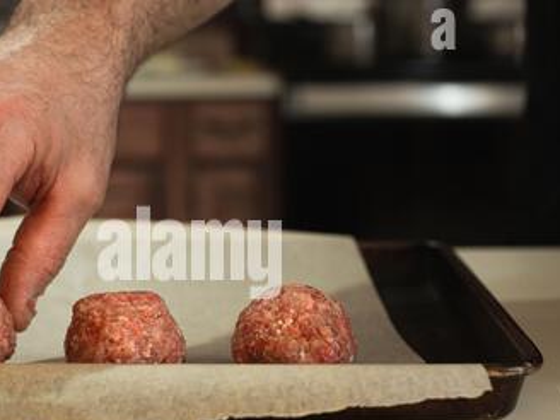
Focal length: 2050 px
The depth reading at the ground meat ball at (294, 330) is 775 millimetres.
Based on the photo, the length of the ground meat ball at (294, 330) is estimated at 44 millimetres.
